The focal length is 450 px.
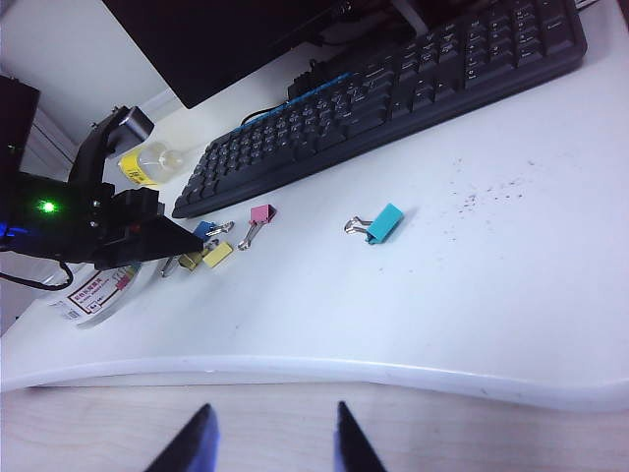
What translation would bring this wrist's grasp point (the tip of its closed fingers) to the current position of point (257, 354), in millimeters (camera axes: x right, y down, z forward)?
(-30, 37, 181)

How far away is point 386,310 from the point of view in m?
0.242

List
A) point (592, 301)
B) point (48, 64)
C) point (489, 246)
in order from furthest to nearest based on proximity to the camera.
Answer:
1. point (48, 64)
2. point (489, 246)
3. point (592, 301)

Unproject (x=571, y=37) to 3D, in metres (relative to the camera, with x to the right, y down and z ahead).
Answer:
(0.171, -0.134, 0.305)

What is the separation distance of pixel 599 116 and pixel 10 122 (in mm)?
365

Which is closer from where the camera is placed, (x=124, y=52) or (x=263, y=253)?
(x=263, y=253)

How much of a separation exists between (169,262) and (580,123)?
1.236 feet

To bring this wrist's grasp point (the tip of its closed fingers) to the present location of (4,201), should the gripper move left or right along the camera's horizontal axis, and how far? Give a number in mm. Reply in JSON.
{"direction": "left", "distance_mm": 197}

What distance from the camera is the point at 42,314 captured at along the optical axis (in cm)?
57.5

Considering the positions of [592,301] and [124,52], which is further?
[124,52]

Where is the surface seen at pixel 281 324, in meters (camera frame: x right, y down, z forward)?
(-0.025, 0.058, 0.284)

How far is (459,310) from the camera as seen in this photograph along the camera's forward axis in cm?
21.5

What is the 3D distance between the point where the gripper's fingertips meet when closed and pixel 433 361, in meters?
0.124

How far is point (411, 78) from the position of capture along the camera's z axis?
0.398 m

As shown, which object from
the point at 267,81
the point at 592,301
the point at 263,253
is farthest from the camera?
the point at 267,81

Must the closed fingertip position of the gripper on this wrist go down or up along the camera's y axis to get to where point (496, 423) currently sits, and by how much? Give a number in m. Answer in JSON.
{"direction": "down", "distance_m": 0.057}

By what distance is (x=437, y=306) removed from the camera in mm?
225

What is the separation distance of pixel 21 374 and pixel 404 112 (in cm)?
46.3

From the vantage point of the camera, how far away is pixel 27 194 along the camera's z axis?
12.06 inches

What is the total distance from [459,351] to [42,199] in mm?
289

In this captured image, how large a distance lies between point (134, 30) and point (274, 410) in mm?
493

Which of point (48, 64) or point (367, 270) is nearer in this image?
point (367, 270)

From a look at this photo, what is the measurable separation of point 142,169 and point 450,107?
537 millimetres

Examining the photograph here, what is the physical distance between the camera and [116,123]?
0.357 metres

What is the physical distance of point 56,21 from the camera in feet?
2.379

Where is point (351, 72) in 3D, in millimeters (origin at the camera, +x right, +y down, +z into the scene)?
(34, -176, 486)

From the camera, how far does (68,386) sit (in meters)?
0.515
